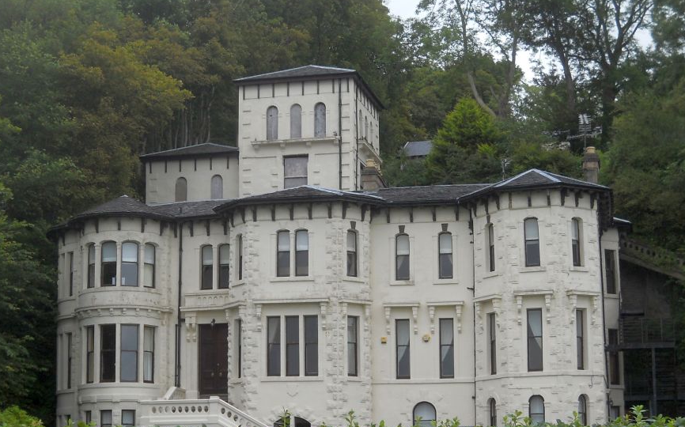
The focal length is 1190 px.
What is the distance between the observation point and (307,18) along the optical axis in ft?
260

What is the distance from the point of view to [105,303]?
46.1 metres

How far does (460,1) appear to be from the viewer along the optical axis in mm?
74837

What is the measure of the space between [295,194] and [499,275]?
26.7ft

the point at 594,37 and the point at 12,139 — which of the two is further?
the point at 594,37

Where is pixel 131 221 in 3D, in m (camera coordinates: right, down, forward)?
(-8.27, 0.33, 46.89)

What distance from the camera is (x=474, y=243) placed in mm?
44778

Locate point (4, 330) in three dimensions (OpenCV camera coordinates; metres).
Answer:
(-12.99, 4.48, 45.90)

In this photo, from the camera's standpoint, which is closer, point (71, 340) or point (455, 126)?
point (71, 340)

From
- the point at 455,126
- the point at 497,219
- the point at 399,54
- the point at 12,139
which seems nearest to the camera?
the point at 497,219

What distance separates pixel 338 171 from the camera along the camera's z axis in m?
53.6

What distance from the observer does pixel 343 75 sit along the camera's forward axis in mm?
53845

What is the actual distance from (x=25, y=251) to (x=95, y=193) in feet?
29.5

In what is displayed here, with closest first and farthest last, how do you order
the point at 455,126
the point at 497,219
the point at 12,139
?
the point at 497,219 < the point at 12,139 < the point at 455,126

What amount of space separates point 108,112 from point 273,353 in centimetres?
1885

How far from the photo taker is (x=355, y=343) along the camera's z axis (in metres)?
44.5

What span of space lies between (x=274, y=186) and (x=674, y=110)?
1774 centimetres

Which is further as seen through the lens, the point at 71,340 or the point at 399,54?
the point at 399,54

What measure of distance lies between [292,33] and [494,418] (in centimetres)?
3815

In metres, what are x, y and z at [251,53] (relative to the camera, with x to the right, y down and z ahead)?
(-5.58, -9.87, 73.58)

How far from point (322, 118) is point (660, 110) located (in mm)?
16409

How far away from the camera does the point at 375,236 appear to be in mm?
45865

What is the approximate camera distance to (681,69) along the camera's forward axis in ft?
173
